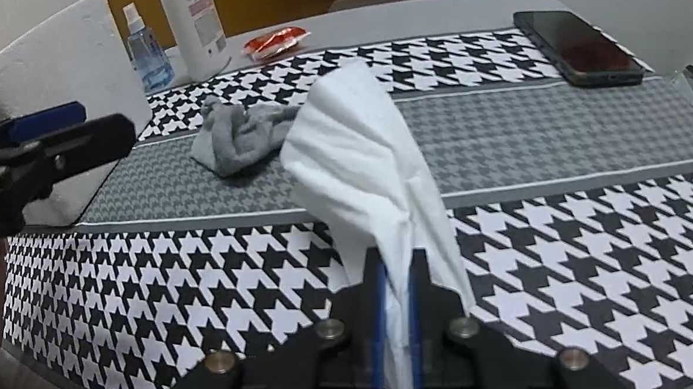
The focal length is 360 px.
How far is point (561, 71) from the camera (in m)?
0.273
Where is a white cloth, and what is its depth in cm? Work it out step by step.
Position in the image: (359, 170)
Opposite edges: (338, 252), (443, 203)
Size in the image = sqrt((443 - 338)**2 + (252 - 203)**2) = 116 px
Actual size ~ 4.7 cm
Depth = focal length * actual size / size in the image = 360 * 4.7 / 116 = 14.6 cm
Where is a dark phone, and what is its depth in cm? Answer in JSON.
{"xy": [577, 49], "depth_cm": 28.0}
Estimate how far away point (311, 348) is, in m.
0.070
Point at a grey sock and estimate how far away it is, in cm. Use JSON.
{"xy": [236, 136], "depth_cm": 22.4}
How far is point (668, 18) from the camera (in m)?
1.112
